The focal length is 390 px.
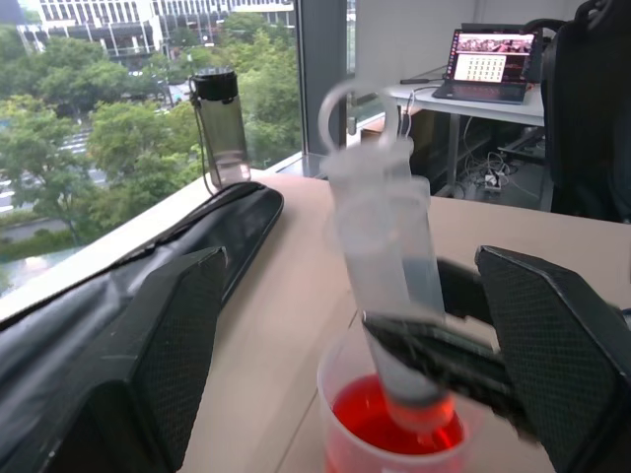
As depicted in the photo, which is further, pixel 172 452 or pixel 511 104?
pixel 511 104

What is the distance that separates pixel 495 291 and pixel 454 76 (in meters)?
1.424

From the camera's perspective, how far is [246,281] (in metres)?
0.389

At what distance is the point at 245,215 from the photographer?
47.8 cm

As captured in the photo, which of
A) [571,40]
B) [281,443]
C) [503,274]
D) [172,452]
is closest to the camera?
[172,452]

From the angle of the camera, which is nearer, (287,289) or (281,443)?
(281,443)

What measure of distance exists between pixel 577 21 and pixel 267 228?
2.807ft

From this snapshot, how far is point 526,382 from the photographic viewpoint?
78mm

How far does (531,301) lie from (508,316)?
0.011m

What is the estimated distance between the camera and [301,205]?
531mm

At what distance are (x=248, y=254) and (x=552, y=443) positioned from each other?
14.32 inches

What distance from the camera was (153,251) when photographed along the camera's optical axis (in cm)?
38.4

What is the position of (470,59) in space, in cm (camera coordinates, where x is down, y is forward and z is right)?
(-60.5, 128.9, 51.1)

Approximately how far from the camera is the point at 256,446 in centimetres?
25.2

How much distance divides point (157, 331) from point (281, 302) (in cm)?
31.0

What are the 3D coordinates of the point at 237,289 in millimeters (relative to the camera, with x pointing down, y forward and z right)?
(49, 379, -79)

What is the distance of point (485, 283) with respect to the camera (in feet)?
0.334

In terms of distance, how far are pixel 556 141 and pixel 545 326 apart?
1032mm

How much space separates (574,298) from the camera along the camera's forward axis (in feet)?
0.229

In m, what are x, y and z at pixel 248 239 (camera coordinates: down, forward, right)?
(0.001, 0.436, -0.077)

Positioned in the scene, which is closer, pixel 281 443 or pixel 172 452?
pixel 172 452

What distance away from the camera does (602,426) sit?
60mm

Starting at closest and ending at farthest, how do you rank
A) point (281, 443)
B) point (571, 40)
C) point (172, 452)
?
point (172, 452) < point (281, 443) < point (571, 40)
